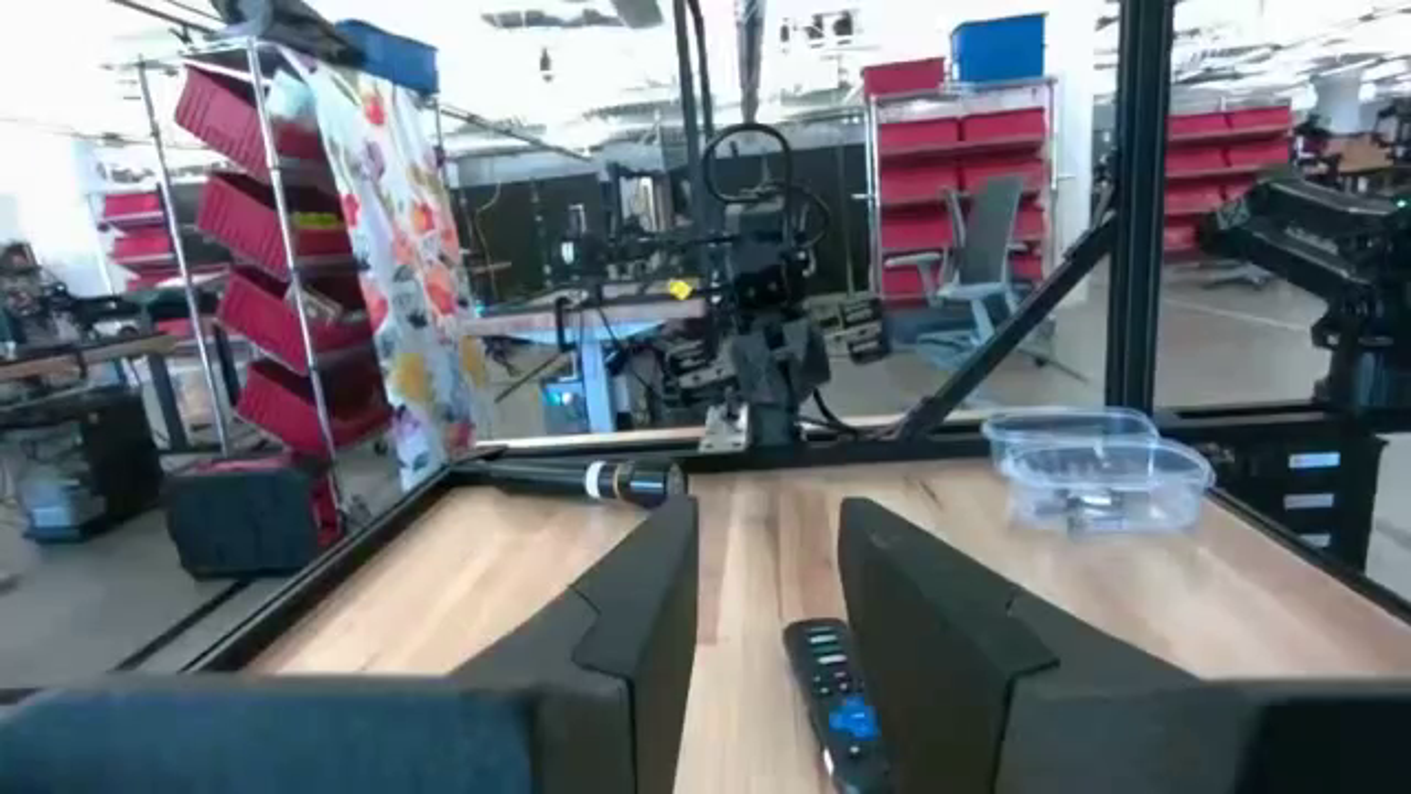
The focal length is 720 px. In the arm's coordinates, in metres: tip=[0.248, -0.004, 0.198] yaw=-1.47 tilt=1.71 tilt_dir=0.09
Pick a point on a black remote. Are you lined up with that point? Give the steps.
Black remote: pixel (816, 638)
Going straight down, the gripper lands: below the picture
Gap right in the picture ≈ 0.033 m
Gap up in the picture ≈ 0.280 m
Picture right, in the arm's axes = (cos(yaw), sin(yaw)) = (cos(-1.47), sin(-1.47)) = (0.101, -0.995)
Picture up, in the arm's axes = (-sin(yaw), cos(yaw)) = (0.995, 0.101)
Move = gap right · picture right + gap up · picture up = 0.033 · (0.101, -0.995) + 0.280 · (0.995, 0.101) = (0.282, -0.005) m
Target = tip + move = (0.248, -0.004) + (0.282, -0.005) = (0.530, -0.009) m
Distance to move = √(0.282² + (-0.005)²) = 0.282 m
Lined up (within 0.02 m)? 0.282 ≥ 0.02, so no
